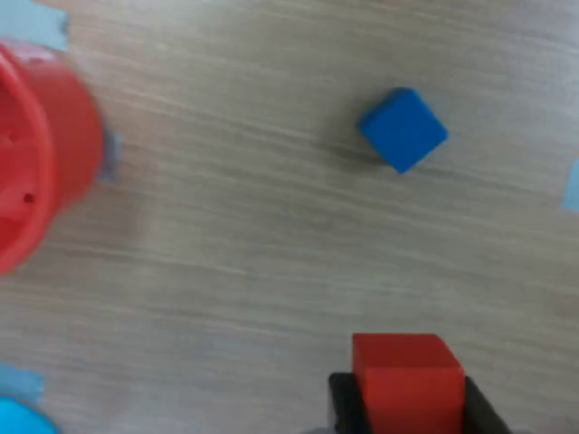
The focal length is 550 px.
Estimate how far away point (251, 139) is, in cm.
25.2
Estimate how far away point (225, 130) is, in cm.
25.1
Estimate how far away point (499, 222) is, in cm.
26.1
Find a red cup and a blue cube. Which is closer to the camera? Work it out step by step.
Red cup: pixel (51, 128), depth ≈ 18.1 cm
Blue cube: pixel (403, 130), depth ≈ 22.4 cm
Depths: 18.1 < 22.4
Closer: red cup
